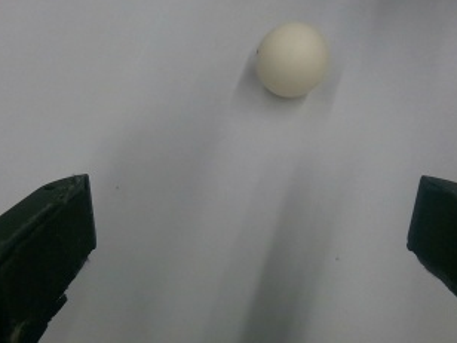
Would you mind estimating how wide the ball is? [millimeters]
approx. 39 mm
